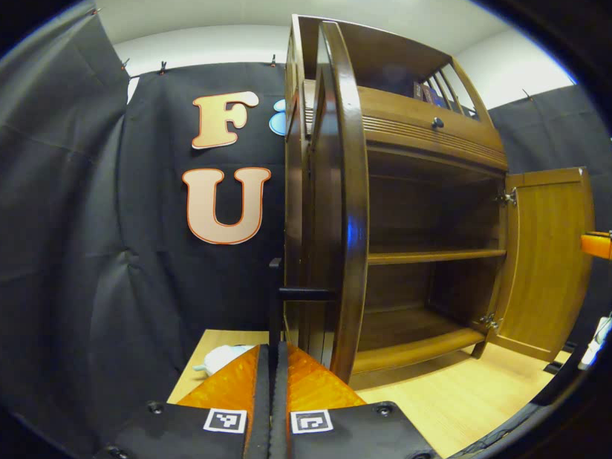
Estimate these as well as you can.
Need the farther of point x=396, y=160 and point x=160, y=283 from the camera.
point x=160, y=283
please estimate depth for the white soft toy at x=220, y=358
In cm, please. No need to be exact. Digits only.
44
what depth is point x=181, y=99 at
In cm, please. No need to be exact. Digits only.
80
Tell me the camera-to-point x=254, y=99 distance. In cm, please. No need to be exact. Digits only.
86
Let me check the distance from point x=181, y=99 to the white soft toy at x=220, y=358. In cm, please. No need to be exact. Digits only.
111
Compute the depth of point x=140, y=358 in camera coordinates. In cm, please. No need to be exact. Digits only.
59
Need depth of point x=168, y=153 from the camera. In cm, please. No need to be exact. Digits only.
79
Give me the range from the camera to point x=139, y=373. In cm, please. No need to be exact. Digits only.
56
